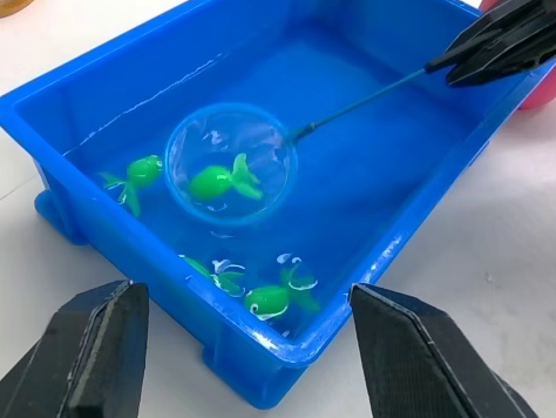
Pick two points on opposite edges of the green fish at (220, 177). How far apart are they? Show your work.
Physical size ≈ 3.3 cm
Opposite edges: (193, 178), (254, 177)
Size in pixels = √((254 - 193)² + (178 - 177)²) = 61 px
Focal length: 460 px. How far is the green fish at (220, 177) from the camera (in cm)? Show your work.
Depth = focal length · physical size / size in pixels = 460 · 3.3 / 61 = 24.9 cm
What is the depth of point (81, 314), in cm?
7.2
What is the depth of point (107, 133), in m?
0.25
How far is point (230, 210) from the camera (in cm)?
24.8
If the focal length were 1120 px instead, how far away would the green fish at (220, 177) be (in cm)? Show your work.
Depth = focal length · physical size / size in pixels = 1120 · 3.3 / 61 = 60.6 cm
